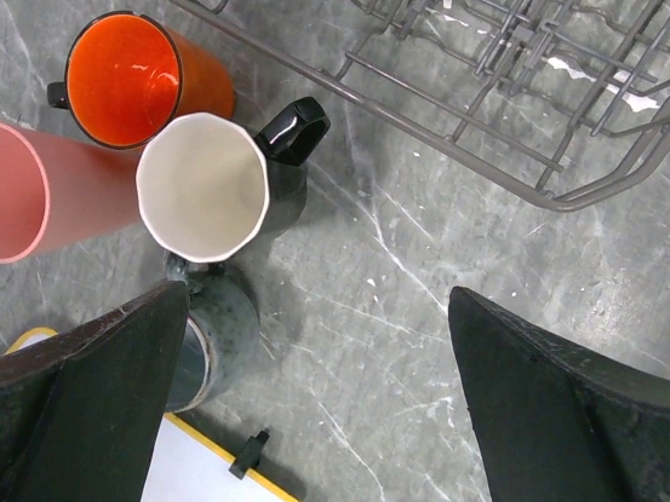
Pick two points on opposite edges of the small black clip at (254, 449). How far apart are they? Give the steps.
True size ≈ 4.0 cm
Edges: (236, 475), (267, 432)
Size in pixels = √((267 - 236)² + (475 - 432)²) = 53 px
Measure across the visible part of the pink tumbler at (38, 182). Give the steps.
True size ≈ 7.3 cm
Edges: (38, 132), (38, 252)
Size in pixels = 252 - 132 = 120 px
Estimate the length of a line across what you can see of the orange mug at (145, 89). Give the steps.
True size ≈ 8.6 cm
Edges: (112, 148), (178, 34)
Size in pixels = √((178 - 112)² + (148 - 34)²) = 132 px
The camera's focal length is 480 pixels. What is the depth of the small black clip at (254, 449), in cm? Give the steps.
Depth = focal length × true size / size in pixels = 480 × 4.0 / 53 = 36.2 cm
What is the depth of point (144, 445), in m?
0.117
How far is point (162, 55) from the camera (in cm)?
35.7
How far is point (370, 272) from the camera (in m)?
0.361
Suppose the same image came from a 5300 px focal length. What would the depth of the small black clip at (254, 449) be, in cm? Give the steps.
Depth = focal length × true size / size in pixels = 5300 × 4.0 / 53 = 400.0 cm
